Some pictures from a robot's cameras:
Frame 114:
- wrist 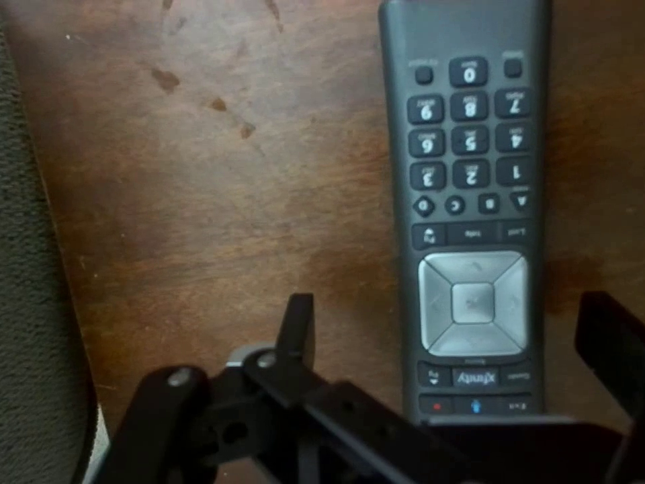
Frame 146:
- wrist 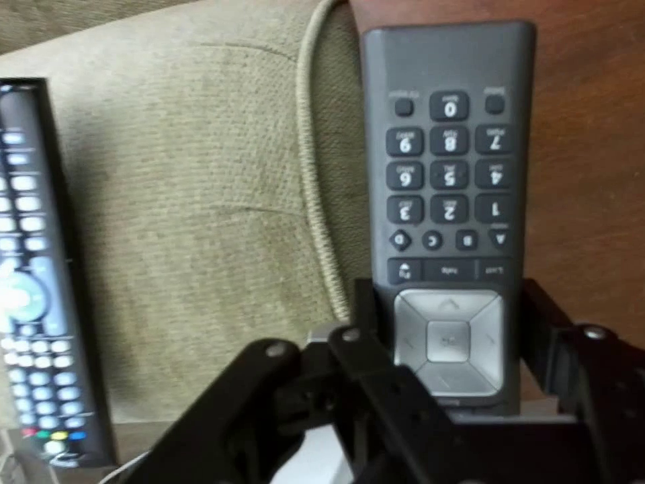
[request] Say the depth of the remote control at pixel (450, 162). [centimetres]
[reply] Its depth is about 14.2 cm.
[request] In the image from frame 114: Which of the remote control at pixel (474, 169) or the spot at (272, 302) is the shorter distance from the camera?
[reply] the remote control at pixel (474, 169)
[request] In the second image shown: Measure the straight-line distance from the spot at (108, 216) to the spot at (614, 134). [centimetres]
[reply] The distance is about 30.6 cm.
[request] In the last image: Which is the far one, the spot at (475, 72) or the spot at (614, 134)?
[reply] Probably the spot at (614, 134).
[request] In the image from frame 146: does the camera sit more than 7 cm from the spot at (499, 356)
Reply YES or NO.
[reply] YES
